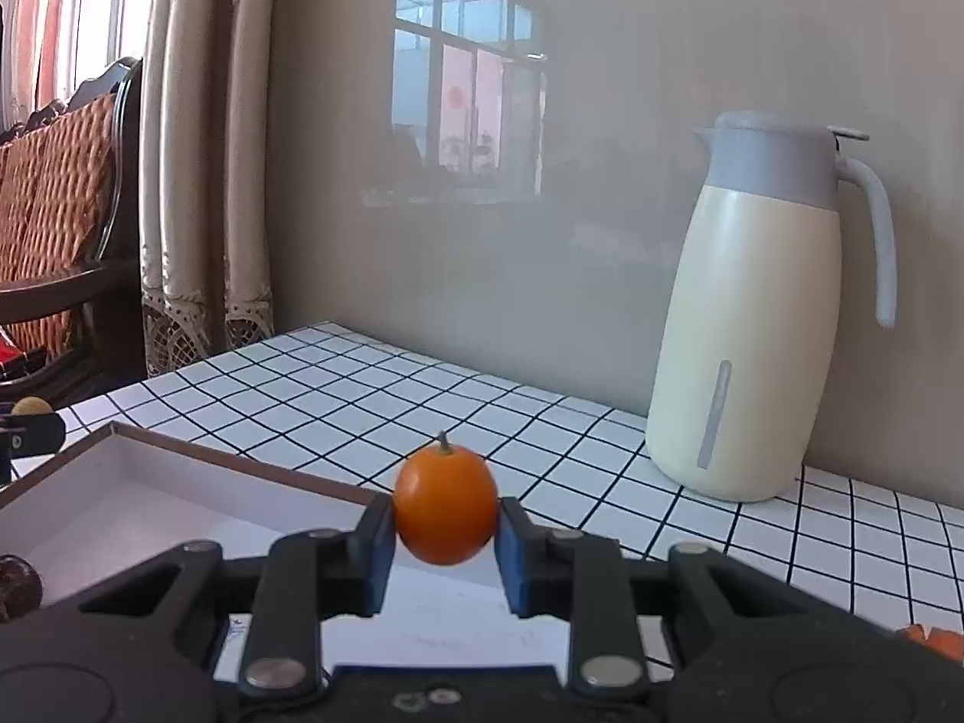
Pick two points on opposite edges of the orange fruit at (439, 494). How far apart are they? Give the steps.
Actual size ≈ 3.0 cm
Endpoints: (411, 455), (479, 551)
Size in the image = √((479 − 411)² + (551 − 455)²) = 118 px
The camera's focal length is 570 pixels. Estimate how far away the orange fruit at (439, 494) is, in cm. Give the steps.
Depth = focal length × actual size / size in the image = 570 × 3.0 / 118 = 14.5 cm
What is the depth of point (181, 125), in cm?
61.3
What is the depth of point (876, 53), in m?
0.310
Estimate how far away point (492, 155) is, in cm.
54.8
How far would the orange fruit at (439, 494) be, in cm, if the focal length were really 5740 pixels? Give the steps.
Depth = focal length × actual size / size in the image = 5740 × 3.0 / 118 = 145.9 cm
